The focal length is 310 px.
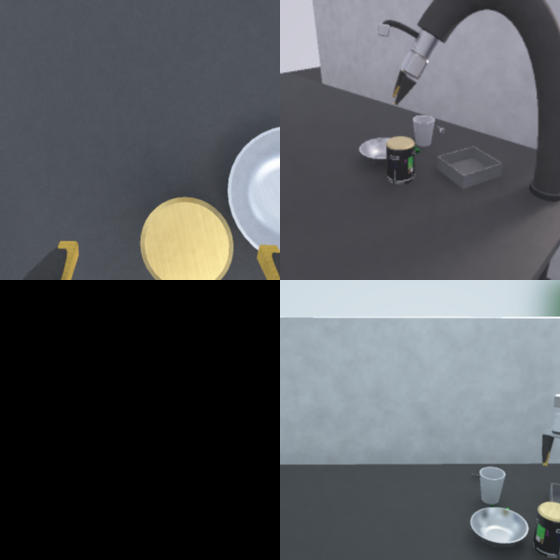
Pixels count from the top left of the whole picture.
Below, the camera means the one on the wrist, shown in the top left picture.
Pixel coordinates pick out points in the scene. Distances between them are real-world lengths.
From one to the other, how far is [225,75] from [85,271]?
0.938 ft

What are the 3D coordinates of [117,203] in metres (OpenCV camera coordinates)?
(-0.026, 0.075, 0.367)

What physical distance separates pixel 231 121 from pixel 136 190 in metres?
0.140

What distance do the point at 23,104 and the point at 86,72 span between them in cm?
9.2

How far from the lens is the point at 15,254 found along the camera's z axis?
37.0 centimetres

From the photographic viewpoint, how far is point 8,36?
427 millimetres

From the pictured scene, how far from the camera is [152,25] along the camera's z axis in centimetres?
40.5

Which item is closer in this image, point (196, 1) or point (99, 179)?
point (99, 179)

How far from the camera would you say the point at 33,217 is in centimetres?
37.6

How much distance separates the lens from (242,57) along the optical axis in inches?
15.04

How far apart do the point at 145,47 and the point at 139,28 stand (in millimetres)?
29

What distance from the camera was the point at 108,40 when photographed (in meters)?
0.408

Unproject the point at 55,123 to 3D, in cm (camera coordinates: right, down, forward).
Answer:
(-10.7, -2.1, 39.5)

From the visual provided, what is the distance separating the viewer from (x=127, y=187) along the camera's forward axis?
36.9 cm

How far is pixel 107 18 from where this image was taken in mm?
414

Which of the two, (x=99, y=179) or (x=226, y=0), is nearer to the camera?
(x=99, y=179)
